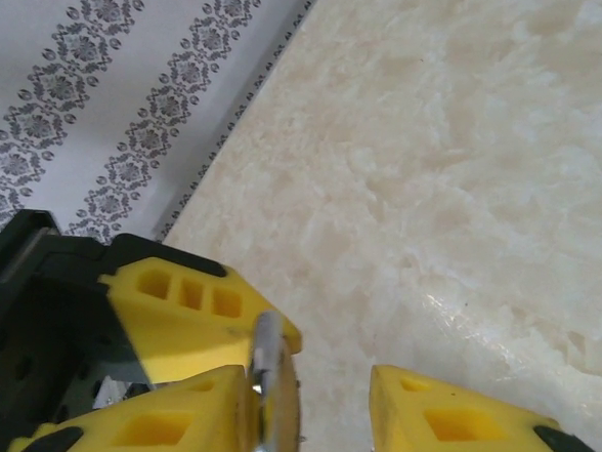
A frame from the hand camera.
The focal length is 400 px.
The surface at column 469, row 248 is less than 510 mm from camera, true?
Yes
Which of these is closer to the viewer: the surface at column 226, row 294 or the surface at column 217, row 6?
surface at column 226, row 294
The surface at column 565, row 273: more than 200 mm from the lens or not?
Yes
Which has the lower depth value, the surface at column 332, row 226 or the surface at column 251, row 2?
surface at column 332, row 226
